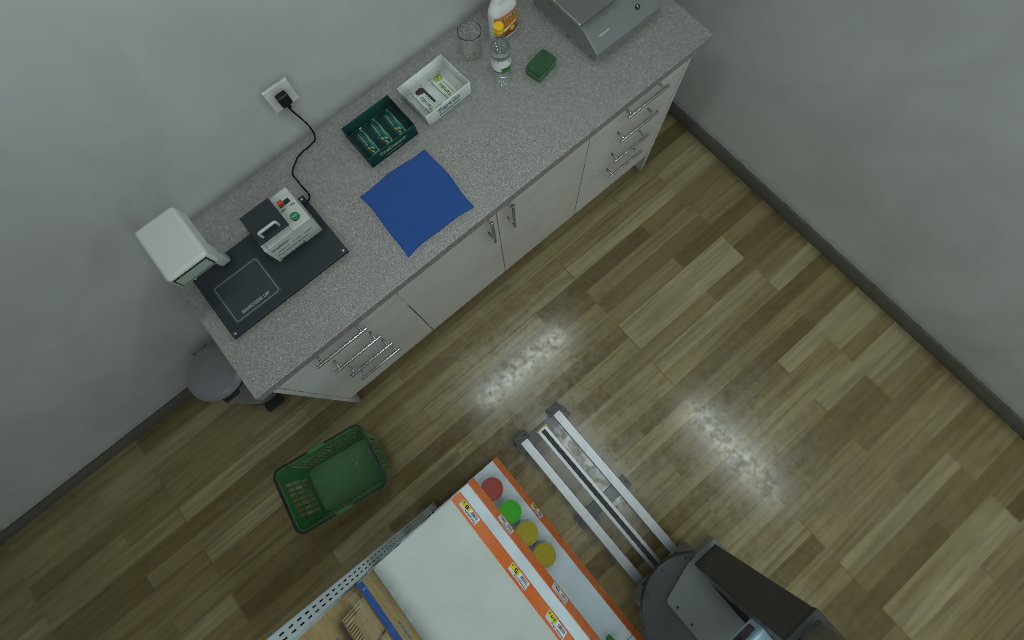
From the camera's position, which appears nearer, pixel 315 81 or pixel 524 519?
pixel 315 81

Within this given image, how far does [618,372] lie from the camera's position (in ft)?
7.381

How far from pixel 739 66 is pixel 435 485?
230.7 cm

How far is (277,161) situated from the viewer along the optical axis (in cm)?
154.1

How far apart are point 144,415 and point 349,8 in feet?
6.651

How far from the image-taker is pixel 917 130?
1.615 metres

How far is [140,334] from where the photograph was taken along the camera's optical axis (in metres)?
1.750

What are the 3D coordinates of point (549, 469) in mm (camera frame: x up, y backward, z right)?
(-685, -2126, 172)

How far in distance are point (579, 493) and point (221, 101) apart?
1980mm

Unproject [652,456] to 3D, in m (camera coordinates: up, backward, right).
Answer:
(-0.635, -2.159, 0.654)

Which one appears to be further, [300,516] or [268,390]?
[300,516]

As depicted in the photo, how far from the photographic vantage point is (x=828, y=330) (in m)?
2.256

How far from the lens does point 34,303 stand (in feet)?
4.458

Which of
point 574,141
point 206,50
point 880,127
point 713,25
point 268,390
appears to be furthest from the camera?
point 713,25

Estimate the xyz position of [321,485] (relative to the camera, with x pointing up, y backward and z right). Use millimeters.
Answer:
(-778, -2182, -896)

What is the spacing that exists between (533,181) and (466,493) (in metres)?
1.084

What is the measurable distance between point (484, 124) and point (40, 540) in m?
2.784

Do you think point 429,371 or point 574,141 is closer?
point 574,141

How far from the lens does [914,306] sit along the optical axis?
2.118 meters

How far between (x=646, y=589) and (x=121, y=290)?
2.168 metres

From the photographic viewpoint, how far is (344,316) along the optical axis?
141.5cm

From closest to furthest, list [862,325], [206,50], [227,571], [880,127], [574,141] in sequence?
[206,50] → [574,141] → [880,127] → [227,571] → [862,325]

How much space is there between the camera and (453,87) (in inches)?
61.54
